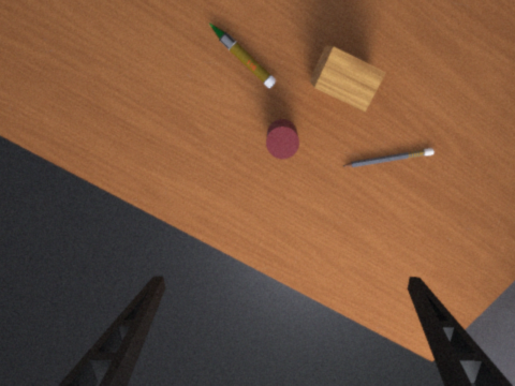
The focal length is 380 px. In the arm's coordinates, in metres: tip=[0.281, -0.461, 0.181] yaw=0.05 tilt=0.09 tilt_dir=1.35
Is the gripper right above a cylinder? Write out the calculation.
Cylinder: at (282, 138)
Where the gripper would land: (281, 139)
Error right in the image ≈ 0.001 m
Error up in the image ≈ 0.000 m
Image right, in the arm's axes = (cos(yaw), sin(yaw)) = (cos(0.05), sin(0.05)) = (0.999, 0.050)
Image up, in the arm's axes = (-sin(yaw), cos(yaw)) = (-0.050, 0.999)
Move = error right × image right + error up × image up = 0.001 × (0.999, 0.050) + 0.000 × (-0.050, 0.999) = (0.001, 0.000) m
Goal = tip + move = (0.281, -0.461) + (0.001, 0.000) = (0.282, -0.461) m
Length of the move = √(0.001² + 0.000²) = 0.001 m
Lined up (within 0.02 m)? 0.001 < 0.02, so yes
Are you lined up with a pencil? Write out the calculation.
Pencil: at (390, 158)
Where the gripper would land: (281, 139)
Error right in the image ≈ 0.130 m
Error up in the image ≈ -0.032 m
Image right, in the arm's axes = (cos(yaw), sin(yaw)) = (cos(0.05), sin(0.05)) = (0.999, 0.050)
Image up, in the arm's axes = (-sin(yaw), cos(yaw)) = (-0.050, 0.999)
Move = error right × image right + error up × image up = 0.130 × (0.999, 0.050) + (-0.032) × (-0.050, 0.999) = (0.131, -0.025) m
Goal = tip + move = (0.281, -0.461) + (0.131, -0.025) = (0.412, -0.486) m
Length of the move = √(0.131² + (-0.025)²) = 0.133 m
Lined up (within 0.02 m)? 0.133 ≥ 0.02, so no
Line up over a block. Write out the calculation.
Block: at (347, 77)
Where the gripper would land: (281, 139)
Error right in the image ≈ 0.062 m
Error up in the image ≈ 0.066 m
Image right, in the arm's axes = (cos(yaw), sin(yaw)) = (cos(0.05), sin(0.05)) = (0.999, 0.050)
Image up, in the arm's axes = (-sin(yaw), cos(yaw)) = (-0.050, 0.999)
Move = error right × image right + error up × image up = 0.062 × (0.999, 0.050) + 0.066 × (-0.050, 0.999) = (0.059, 0.069) m
Goal = tip + move = (0.281, -0.461) + (0.059, 0.069) = (0.340, -0.392) m
Length of the move = √(0.059² + 0.069²) = 0.091 m
Lined up to begin with (within 0.02 m)? 0.091 ≥ 0.02, so no
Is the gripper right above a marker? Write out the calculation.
Marker: at (244, 56)
Where the gripper would land: (281, 139)
Error right in the image ≈ -0.040 m
Error up in the image ≈ 0.082 m
Image right, in the arm's axes = (cos(yaw), sin(yaw)) = (cos(0.05), sin(0.05)) = (0.999, 0.050)
Image up, in the arm's axes = (-sin(yaw), cos(yaw)) = (-0.050, 0.999)
Move = error right × image right + error up × image up = -0.040 × (0.999, 0.050) + 0.082 × (-0.050, 0.999) = (-0.044, 0.080) m
Goal = tip + move = (0.281, -0.461) + (-0.044, 0.080) = (0.237, -0.381) m
Length of the move = √((-0.044)² + 0.080²) = 0.091 m
Lined up (within 0.02 m)? 0.091 ≥ 0.02, so no
